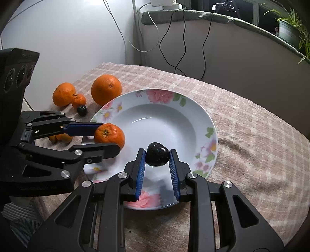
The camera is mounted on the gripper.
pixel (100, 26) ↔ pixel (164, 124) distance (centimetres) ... 50.0
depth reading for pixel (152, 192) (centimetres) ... 10.7
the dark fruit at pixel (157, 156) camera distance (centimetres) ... 11.4
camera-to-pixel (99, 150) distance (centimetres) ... 10.6
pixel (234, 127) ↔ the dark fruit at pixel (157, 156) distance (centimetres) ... 15.0
